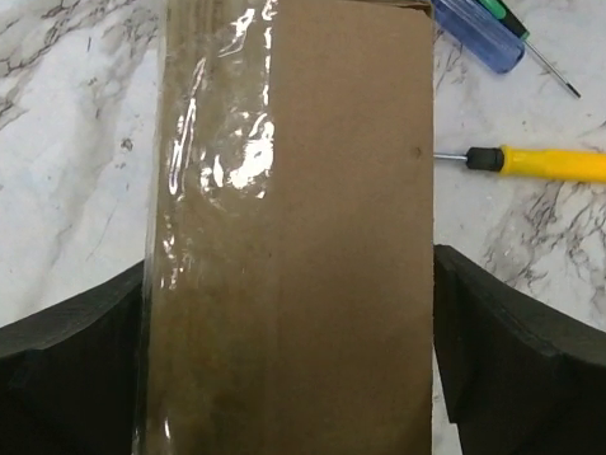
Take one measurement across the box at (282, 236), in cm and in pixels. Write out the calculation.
Physical span ≈ 5.6 cm
Edges: (150, 235), (430, 239)
Span in the image = √((430 - 150)² + (239 - 235)²) = 280 px
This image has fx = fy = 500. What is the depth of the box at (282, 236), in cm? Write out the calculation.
Distance from the camera = focal length · physical span / span in the image = 500 · 5.6 / 280 = 10.0 cm
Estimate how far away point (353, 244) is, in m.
0.100
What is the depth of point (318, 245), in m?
0.098
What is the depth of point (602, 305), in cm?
29.9
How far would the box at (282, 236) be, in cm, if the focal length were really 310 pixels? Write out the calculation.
Distance from the camera = focal length · physical span / span in the image = 310 · 5.6 / 280 = 6.2 cm
